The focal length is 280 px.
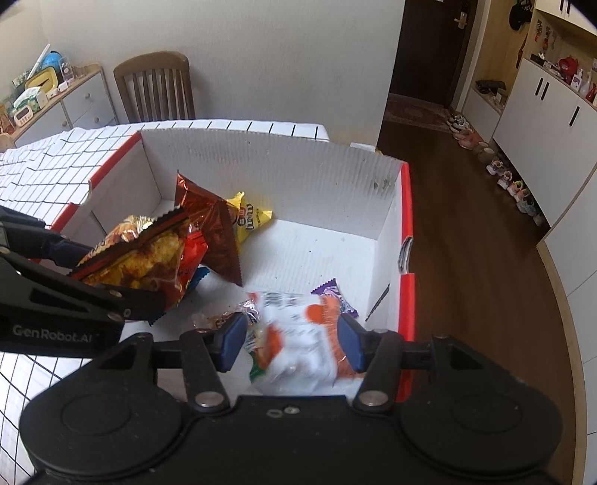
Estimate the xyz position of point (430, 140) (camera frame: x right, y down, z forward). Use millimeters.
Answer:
(1093, -910, 1884)

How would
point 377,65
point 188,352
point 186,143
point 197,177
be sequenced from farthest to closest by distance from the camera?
point 377,65 > point 197,177 > point 186,143 > point 188,352

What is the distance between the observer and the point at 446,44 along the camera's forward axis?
68.24 inches

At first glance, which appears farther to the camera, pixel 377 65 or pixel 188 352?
pixel 377 65

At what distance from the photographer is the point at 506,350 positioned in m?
0.923

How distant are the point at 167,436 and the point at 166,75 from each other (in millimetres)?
1267

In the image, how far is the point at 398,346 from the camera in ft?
0.282

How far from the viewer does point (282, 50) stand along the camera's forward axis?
85.7 centimetres

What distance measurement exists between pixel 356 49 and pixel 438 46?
1.857 m

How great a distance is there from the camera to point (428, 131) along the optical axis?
1.972 metres

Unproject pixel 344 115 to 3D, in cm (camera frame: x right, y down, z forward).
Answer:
(22.5, -60.2, 108.0)

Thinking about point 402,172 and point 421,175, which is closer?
point 402,172

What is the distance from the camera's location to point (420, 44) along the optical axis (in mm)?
1799

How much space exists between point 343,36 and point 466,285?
119.6 cm

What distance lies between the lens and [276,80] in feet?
3.180

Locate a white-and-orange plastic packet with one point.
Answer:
[299, 336]

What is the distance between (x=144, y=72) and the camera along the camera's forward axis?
2.934 feet

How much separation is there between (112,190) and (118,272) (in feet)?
0.487
